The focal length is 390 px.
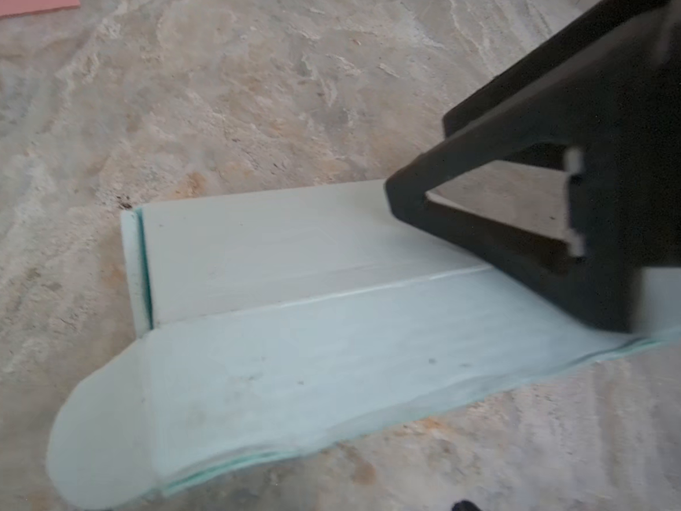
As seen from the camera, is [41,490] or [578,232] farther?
[41,490]

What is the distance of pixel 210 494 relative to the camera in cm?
15.2

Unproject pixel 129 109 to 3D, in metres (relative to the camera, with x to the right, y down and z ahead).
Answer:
(-0.146, -0.093, 0.258)

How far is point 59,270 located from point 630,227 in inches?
8.95

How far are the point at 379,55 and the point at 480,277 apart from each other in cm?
29.5

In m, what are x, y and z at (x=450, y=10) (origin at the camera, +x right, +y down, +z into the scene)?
(0.111, -0.242, 0.469)

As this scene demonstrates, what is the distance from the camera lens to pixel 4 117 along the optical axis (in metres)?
0.22

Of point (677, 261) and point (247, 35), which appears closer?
point (677, 261)

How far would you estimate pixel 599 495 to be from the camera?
0.21m

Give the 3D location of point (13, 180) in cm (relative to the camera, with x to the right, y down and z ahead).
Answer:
(-18.9, -4.1, 20.2)

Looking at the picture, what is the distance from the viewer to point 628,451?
0.761 feet

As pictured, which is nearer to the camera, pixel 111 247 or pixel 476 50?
pixel 111 247

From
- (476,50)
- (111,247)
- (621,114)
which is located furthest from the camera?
(476,50)

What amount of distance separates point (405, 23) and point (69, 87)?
31.9 cm

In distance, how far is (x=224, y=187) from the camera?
0.25 meters

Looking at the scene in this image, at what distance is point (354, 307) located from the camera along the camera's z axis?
12.7 centimetres

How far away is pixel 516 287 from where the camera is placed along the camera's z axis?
0.470 ft

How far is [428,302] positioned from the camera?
0.437 ft

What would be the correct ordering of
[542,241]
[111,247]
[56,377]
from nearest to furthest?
[542,241] → [56,377] → [111,247]

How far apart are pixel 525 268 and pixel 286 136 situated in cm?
20.5

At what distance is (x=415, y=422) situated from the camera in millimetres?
200

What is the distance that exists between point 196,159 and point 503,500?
25.1 centimetres

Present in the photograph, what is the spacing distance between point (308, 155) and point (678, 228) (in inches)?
8.65
